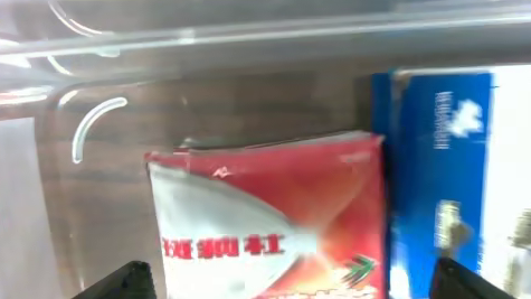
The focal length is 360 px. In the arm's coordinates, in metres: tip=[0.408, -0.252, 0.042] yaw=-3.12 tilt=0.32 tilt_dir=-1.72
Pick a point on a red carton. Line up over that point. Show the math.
Red carton: at (272, 209)
Where the gripper would land: (279, 264)
Offset right in the image ≈ -0.002 m
Offset up in the image ≈ 0.016 m
Image right, in the arm's axes = (cos(yaw), sin(yaw)) = (cos(-3.12), sin(-3.12)) = (-1.000, -0.022)
Image up, in the arm's axes = (-sin(yaw), cos(yaw)) = (0.022, -1.000)
Move = offset right × image right + offset up × image up = -0.002 × (-1.000, -0.022) + 0.016 × (0.022, -1.000) = (0.002, -0.016) m
New position = tip + move = (0.408, -0.252) + (0.002, -0.016) = (0.410, -0.268) m
Length of the move = √(0.002² + (-0.016)²) = 0.016 m
Lined up to begin with (within 0.02 m)? 0.016 < 0.02, so yes
